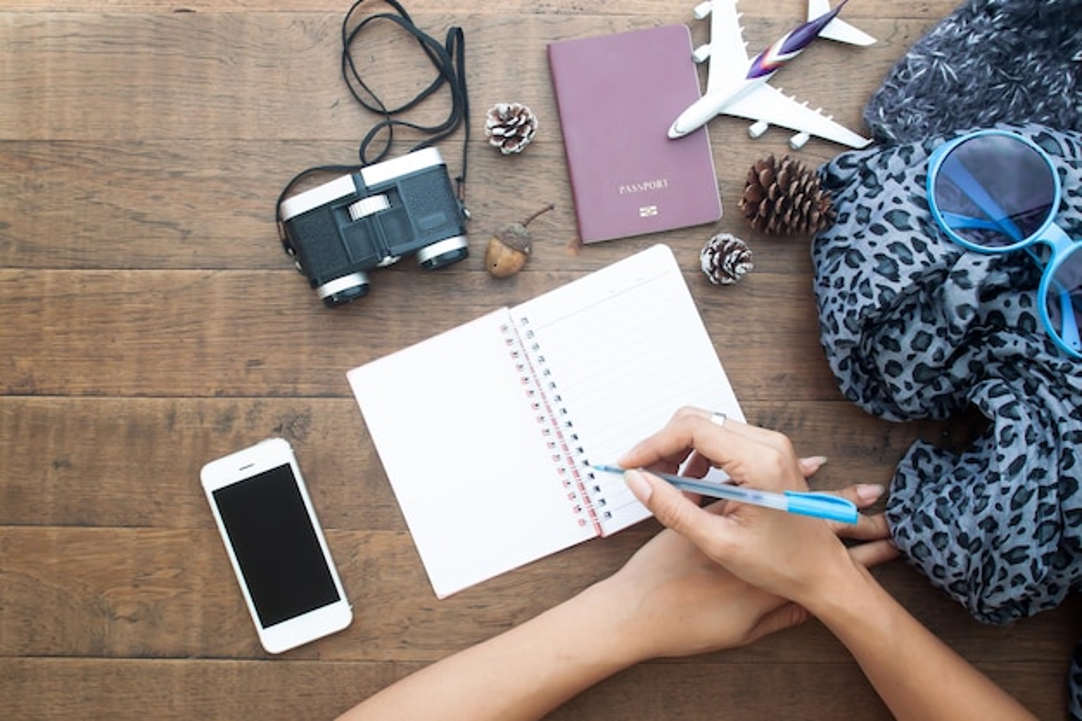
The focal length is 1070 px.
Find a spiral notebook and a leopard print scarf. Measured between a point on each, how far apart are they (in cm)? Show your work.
Spiral notebook: at (538, 415), depth ≈ 69.4 cm
Leopard print scarf: at (948, 369), depth ≈ 65.7 cm
Gap across the image ≈ 25.3 cm
Depth gap = 69.4 - 65.7 = 3.7 cm
Total distance = √(gap across the image² + depth gap²) = √(25.3² + 3.7²) = 25.6 cm
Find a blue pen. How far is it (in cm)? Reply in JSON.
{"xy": [761, 497], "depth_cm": 55.4}
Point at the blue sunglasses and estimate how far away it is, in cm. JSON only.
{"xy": [1011, 216], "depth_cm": 63.3}
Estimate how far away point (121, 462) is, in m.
0.698
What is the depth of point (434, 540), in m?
0.689
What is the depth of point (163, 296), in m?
0.701
